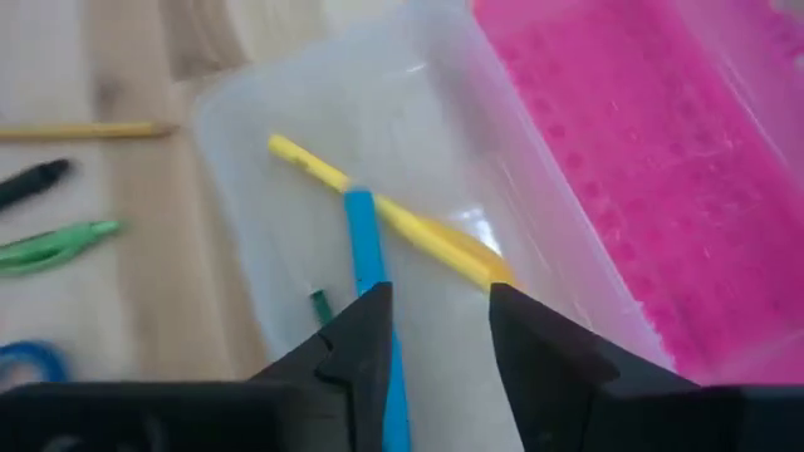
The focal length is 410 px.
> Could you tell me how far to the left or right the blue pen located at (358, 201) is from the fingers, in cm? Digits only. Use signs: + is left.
3
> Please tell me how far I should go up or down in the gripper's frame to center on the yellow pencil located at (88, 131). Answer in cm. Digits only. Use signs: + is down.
-3
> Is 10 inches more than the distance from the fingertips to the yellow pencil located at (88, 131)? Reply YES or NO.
YES
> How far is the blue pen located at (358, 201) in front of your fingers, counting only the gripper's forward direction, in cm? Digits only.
8
